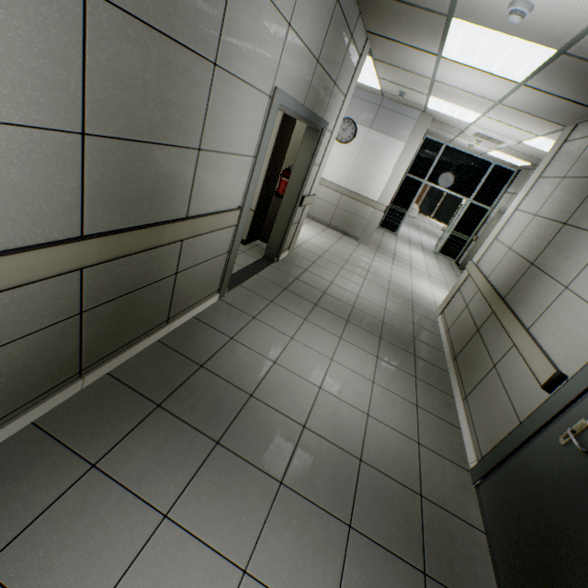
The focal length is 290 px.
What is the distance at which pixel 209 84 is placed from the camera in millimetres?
1800

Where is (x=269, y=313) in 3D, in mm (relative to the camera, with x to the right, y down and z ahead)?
(-298, 242, 3596)

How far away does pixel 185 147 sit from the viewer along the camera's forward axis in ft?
6.09

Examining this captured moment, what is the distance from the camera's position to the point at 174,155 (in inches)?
71.0

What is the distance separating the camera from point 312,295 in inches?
174

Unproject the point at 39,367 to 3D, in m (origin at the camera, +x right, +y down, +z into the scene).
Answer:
(-1.41, 0.41, 1.63)

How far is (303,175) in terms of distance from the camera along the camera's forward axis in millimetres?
4246

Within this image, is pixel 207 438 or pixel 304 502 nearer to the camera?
pixel 304 502

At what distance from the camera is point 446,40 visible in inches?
124

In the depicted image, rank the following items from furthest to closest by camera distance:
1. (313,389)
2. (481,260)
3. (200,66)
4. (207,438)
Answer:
(481,260) > (313,389) > (207,438) > (200,66)

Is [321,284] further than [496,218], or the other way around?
[496,218]

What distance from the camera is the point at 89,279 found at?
1662mm

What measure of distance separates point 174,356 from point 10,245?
1503 mm

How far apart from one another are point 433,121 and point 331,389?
746 cm

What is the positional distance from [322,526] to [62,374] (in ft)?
6.07

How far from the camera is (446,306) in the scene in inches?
208

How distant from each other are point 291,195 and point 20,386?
12.2 feet

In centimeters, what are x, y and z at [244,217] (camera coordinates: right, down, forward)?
(-51, -80, 305)

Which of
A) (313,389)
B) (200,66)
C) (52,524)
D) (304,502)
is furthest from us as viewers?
(313,389)

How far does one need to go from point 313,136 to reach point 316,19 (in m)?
1.47

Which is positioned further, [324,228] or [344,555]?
[324,228]

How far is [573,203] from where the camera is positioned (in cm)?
313

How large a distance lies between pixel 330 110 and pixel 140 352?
12.4ft
